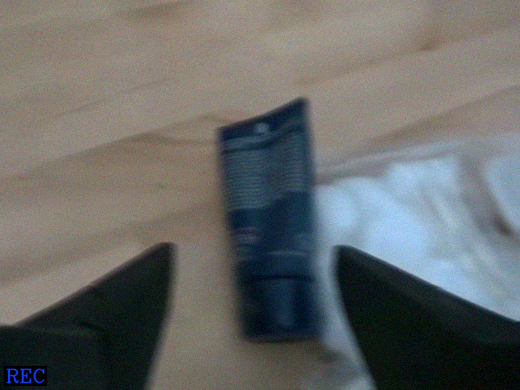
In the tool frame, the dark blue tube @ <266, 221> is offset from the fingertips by 0 centimeters to the right, 0 centimeters up and 2 centimeters forward.
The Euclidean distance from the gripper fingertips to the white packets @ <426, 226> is 7 centimeters.
